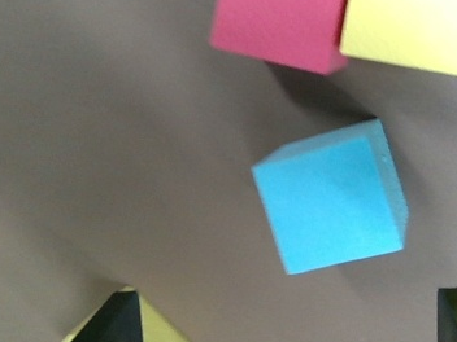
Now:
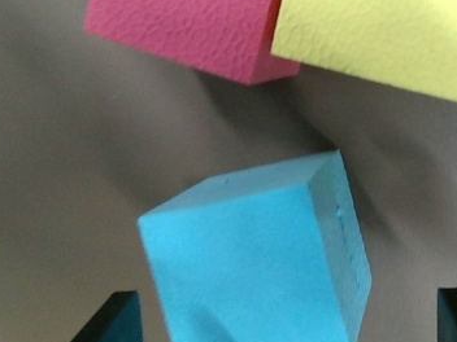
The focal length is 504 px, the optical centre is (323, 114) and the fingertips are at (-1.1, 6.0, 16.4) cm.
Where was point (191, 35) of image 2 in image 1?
[284, 44]
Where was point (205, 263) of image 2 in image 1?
[303, 194]
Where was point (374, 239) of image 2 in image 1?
[406, 179]
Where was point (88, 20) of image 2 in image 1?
[212, 37]
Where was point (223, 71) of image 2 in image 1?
[307, 66]
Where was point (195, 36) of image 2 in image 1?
[286, 44]
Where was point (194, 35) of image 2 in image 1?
[285, 43]
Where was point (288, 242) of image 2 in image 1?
[357, 175]
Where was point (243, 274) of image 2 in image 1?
[328, 200]
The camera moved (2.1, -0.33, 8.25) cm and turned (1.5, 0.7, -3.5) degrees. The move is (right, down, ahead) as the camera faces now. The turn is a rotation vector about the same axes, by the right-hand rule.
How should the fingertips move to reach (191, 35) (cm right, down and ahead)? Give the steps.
Same point in image 1: (284, 44)
Lens distortion: small
Corrected for the turn = (284, 44) rotated by (-1.5, -0.7, 3.5) degrees = (282, 55)
Disparity in x = 282 - 191 = 91 px
Pixels from centre = 282 - 323 = -41 px
Depth = (focal length · move right - pixels from centre · move ahead) / disparity = (504 · 2.1 - (-41) · 8.25) / 91 = (1058.4 - (-338.25)) / 91 = 1396.65 / 91 = 15.3 cm
Right of the camera = (x - centre x) · depth / focal length = (191 - 323) · 15.3 / 504 = -4.0 cm
Down from the camera = (y - centre y) · depth / focal length = (35 - 114) · 15.3 / 504 = -2.4 cm
From the fingertips = (right, down, depth) - fingertips = (-4.0, -2.4, 15.3) - (-1.1, 6.0, 16.4) = (-2.9, -8.4, -1.1) cm
Would closing now pinch that exact spot? no
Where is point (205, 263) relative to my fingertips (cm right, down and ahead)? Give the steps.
Same point in image 1: (303, 194)
Lens distortion: small
Corrected for the turn = (303, 194) rotated by (-1.5, -0.7, 3.5) degrees = (291, 206)
Disparity in x = 291 - 205 = 86 px
Pixels from centre = 291 - 323 = -32 px
Depth = (focal length · move right - pixels from centre · move ahead) / disparity = (504 · 2.1 - (-32) · 8.25) / 86 = (1058.4 - (-264)) / 86 = 1322.4 / 86 = 15.4 cm
Right of the camera = (x - centre x) · depth / focal length = (205 - 323) · 15.4 / 504 = -3.6 cm
Down from the camera = (y - centre y) · depth / focal length = (263 - 114) · 15.4 / 504 = 4.6 cm
From the fingertips = (right, down, depth) - fingertips = (-3.6, 4.6, 15.4) - (-1.1, 6.0, 16.4) = (-2.5, -1.4, -1.0) cm
Would closing now pinch that exact spot? maybe
